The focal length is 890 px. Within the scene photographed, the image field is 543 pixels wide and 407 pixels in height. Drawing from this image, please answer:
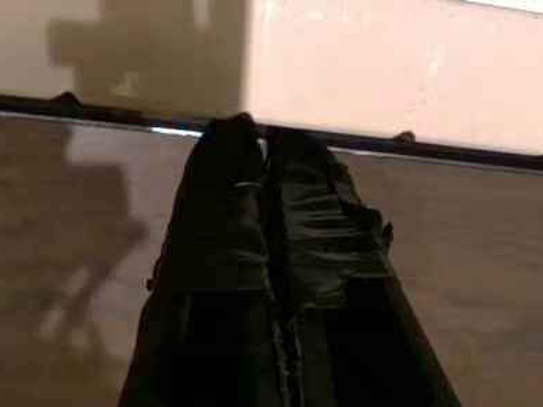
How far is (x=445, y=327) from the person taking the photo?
0.603m

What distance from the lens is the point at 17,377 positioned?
54.5 centimetres

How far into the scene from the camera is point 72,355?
0.550 meters

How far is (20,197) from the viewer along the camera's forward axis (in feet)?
1.712

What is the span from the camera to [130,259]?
0.545 meters

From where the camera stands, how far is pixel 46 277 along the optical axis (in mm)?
536
